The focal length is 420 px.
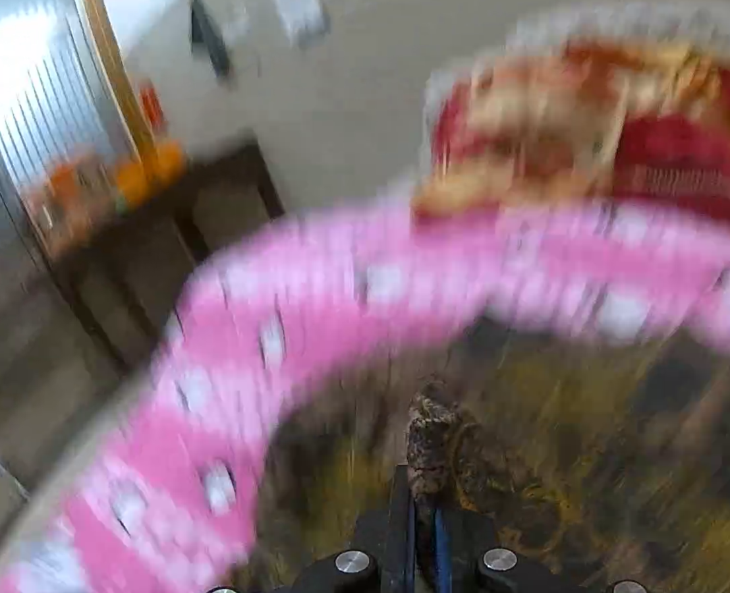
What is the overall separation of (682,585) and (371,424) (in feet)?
0.72

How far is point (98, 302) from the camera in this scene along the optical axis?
1.81 meters

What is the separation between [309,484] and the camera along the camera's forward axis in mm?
257

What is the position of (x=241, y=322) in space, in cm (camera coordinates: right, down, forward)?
(-12.8, 2.4, 42.0)

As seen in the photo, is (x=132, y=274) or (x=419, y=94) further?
(x=132, y=274)

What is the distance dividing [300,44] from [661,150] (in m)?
1.26

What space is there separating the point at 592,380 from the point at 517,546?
0.345ft

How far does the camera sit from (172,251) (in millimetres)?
2071

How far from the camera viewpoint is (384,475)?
0.816 feet

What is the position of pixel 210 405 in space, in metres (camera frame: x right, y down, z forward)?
(-0.155, 0.101, 0.383)

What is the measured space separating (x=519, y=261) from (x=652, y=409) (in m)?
0.18

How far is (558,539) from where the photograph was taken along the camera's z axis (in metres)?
0.16

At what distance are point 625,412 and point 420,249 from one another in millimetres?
258

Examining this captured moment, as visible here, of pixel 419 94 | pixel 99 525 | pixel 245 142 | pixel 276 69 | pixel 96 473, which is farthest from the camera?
pixel 245 142

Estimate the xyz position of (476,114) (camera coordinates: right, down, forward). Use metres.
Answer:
(0.168, -0.298, 0.610)

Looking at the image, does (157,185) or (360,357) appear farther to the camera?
(157,185)

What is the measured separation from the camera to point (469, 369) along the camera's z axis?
258mm

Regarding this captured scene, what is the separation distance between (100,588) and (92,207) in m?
2.03

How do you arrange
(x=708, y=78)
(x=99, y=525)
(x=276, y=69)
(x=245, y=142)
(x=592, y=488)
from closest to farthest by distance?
(x=592, y=488)
(x=99, y=525)
(x=708, y=78)
(x=276, y=69)
(x=245, y=142)

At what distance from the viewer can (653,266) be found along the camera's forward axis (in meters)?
0.30

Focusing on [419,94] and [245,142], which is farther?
[245,142]

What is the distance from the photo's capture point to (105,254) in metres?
1.32

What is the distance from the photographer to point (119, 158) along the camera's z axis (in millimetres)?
1982
